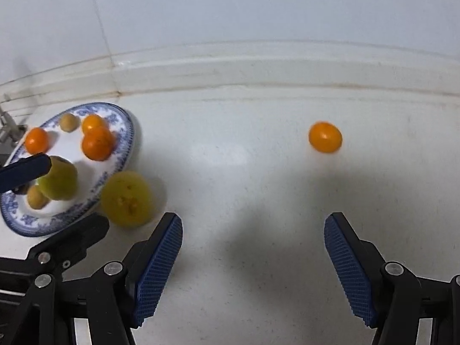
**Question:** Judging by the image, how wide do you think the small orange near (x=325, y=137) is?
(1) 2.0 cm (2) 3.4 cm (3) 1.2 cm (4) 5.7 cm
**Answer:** 2

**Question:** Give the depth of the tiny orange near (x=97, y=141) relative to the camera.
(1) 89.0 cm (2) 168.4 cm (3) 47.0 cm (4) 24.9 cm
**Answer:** 4

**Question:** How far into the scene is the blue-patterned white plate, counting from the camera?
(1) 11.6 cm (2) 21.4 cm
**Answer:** 2

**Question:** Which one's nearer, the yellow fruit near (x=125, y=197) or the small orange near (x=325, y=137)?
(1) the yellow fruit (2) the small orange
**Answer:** 1

